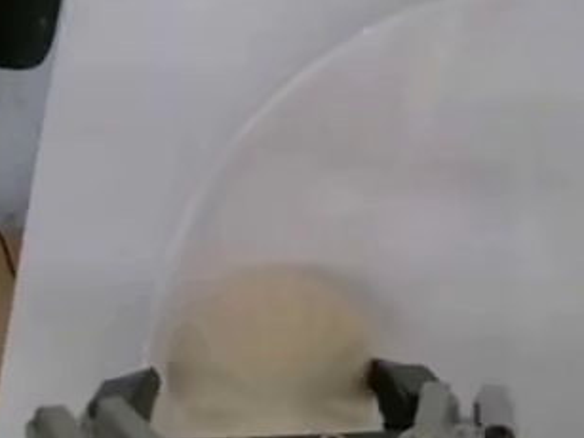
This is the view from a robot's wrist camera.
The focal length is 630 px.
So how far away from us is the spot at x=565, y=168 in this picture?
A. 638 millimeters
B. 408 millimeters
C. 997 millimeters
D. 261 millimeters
D. 261 millimeters
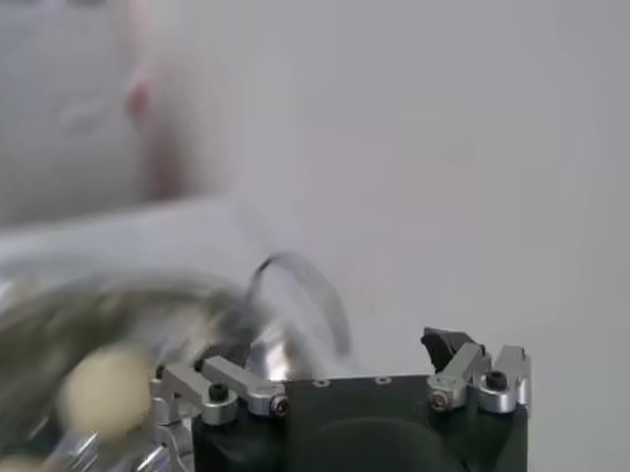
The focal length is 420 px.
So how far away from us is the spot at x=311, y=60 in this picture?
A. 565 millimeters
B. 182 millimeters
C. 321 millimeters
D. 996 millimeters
A. 565 millimeters
